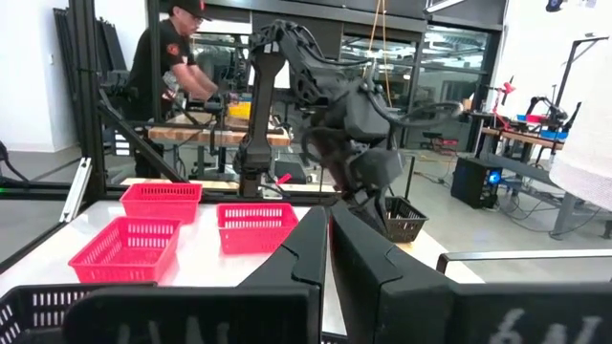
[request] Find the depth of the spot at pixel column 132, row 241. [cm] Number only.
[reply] 53.6
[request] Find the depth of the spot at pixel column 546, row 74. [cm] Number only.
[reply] 362.7
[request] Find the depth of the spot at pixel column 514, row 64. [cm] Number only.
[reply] 401.1
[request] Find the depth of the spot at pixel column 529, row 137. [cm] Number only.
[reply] 294.0
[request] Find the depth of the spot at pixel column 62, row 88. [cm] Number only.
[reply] 360.1
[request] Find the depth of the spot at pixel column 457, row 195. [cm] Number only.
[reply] 331.1
